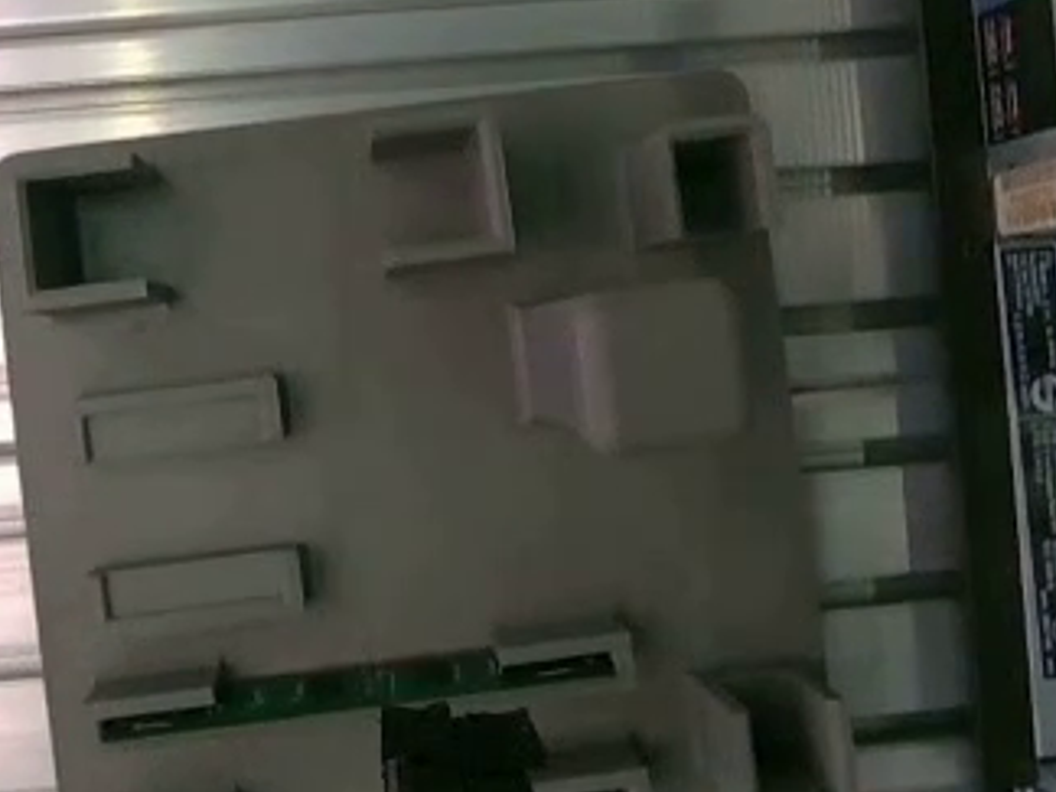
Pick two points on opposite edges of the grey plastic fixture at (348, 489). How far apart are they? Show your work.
Physical size ~ 21.6 cm
Opposite edges: (27, 527), (794, 437)
Size in the image = sqrt((794 - 27)**2 + (527 - 437)**2) = 772 px
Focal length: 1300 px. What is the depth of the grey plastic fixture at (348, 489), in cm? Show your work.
Distance from the camera = focal length * physical size / size in the image = 1300 * 21.6 / 772 = 36.4 cm
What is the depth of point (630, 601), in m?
0.361
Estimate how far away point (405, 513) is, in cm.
35.9
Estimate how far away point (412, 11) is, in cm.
37.4
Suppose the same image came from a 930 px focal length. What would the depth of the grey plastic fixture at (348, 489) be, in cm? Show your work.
Distance from the camera = focal length * physical size / size in the image = 930 * 21.6 / 772 = 26.0 cm
